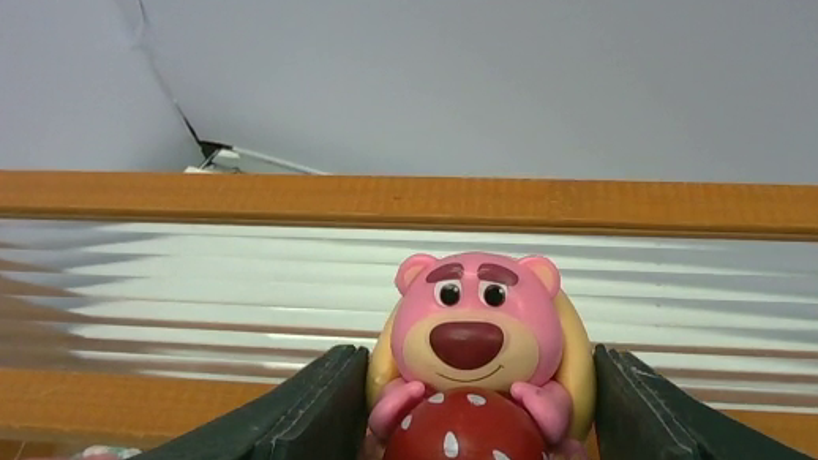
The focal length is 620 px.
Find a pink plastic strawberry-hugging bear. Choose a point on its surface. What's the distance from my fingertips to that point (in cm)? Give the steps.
Where the fingertips would meet: pixel (470, 334), depth ~ 14.9 cm
Pink plastic strawberry-hugging bear: pixel (480, 320), depth ~ 12.2 cm
Ahead = object depth - fingertip depth = 12.2 - 14.9 = -2.7 cm
Right of the fingertips ~ 0.2 cm
Down from the fingertips ~ -0.6 cm
Total distance = sqrt(ahead**2 + right**2 + down**2) = sqrt((-2.7)**2 + 0.2**2 + (-0.6)**2) = 2.8 cm
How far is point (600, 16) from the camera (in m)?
0.38
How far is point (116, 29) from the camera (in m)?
0.56
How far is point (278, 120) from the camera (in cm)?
61.3
